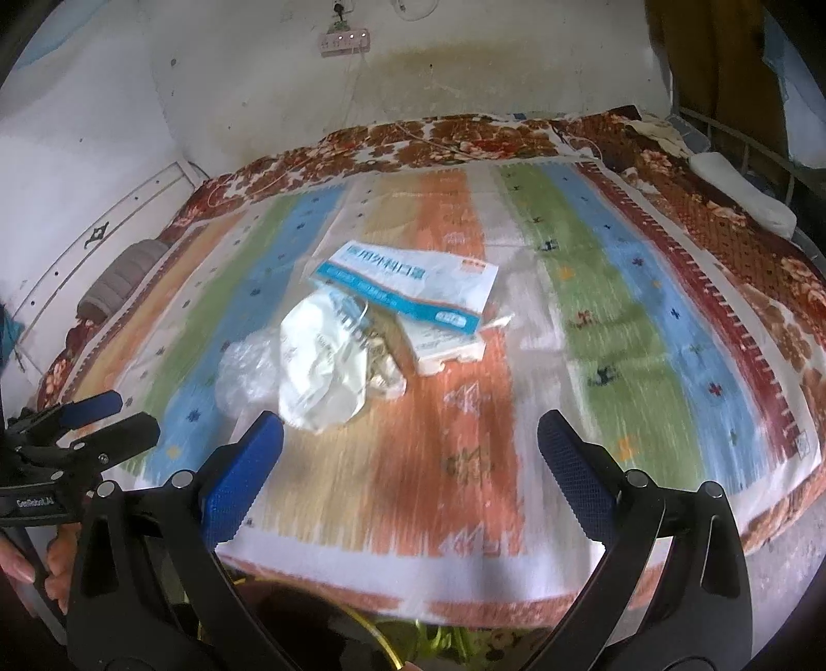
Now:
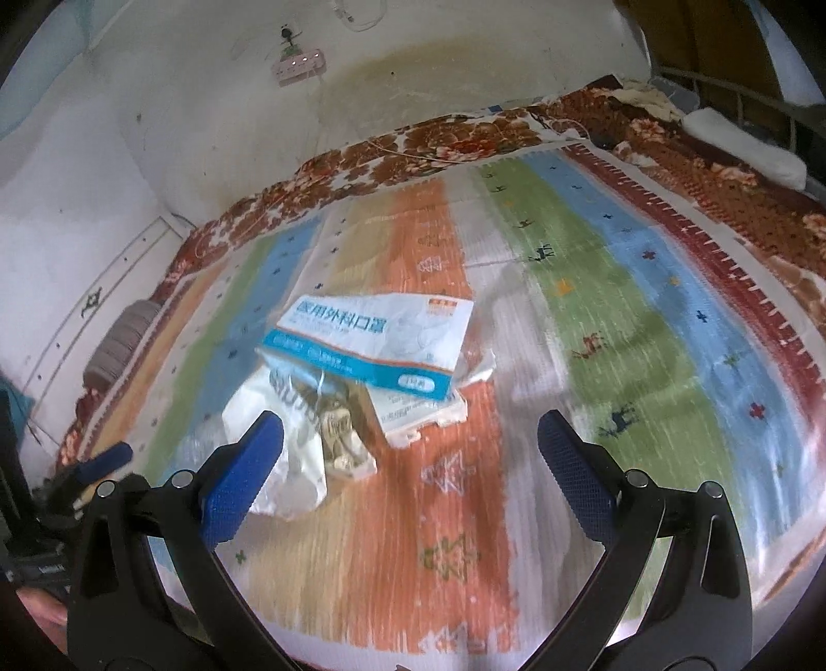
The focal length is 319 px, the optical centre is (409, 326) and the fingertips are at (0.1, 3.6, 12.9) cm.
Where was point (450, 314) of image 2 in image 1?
[480, 273]
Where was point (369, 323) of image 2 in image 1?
[411, 271]
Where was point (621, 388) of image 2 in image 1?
[606, 353]
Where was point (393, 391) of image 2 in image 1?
[429, 324]
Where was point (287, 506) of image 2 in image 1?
[318, 420]
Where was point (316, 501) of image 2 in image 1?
[352, 412]
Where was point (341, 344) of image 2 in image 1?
[386, 283]
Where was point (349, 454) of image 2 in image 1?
[382, 376]
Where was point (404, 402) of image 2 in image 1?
[435, 337]
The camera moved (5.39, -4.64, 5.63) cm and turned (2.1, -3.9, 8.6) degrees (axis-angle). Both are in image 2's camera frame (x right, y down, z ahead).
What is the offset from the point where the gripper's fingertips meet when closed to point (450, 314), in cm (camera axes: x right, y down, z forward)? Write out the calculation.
In image 1: (480, 273)
Lens distortion: small
Without the rotation = (480, 273) rotated by (-2.1, 3.9, -8.6) degrees = (495, 272)
Parallax in x = 495 - 450 = 45 px
Pixels from centre = 495 - 409 = 86 px
Depth = (focal length * move right - pixels from centre * move ahead) / parallax = (319 * 5.39 - 86 * 5.63) / 45 = (1719.41 - 484.18) / 45 = 1235.23 / 45 = 27.4 cm
Right of the camera = (x - centre x) * depth / focal length = (450 - 409) * 27.4 / 319 = 3.5 cm
Down from the camera = (y - centre y) * depth / focal length = (314 - 326) * 27.4 / 319 = -1.0 cm
Offset = (right, down, depth) - fingertips = (3.5, -1.0, 27.4) - (0.1, 3.6, 12.9) = (3.4, -4.6, 14.5) cm
Between the fingers? no
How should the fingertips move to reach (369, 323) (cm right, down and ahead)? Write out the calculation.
In image 1: (411, 271)
Lens distortion: small
Without the rotation = (411, 271) rotated by (-2.1, 3.9, -8.6) degrees = (425, 282)
Parallax in x = 425 - 369 = 56 px
Pixels from centre = 425 - 409 = 16 px
Depth = (focal length * move right - pixels from centre * move ahead) / parallax = (319 * 5.39 - 16 * 5.63) / 56 = (1719.41 - 90.08) / 56 = 1629.33 / 56 = 29.1 cm
Right of the camera = (x - centre x) * depth / focal length = (369 - 409) * 29.1 / 319 = -3.6 cm
Down from the camera = (y - centre y) * depth / focal length = (323 - 326) * 29.1 / 319 = -0.3 cm
Offset = (right, down, depth) - fingertips = (-3.6, -0.3, 29.1) - (0.1, 3.6, 12.9) = (-3.7, -3.9, 16.2) cm
Between the fingers? no
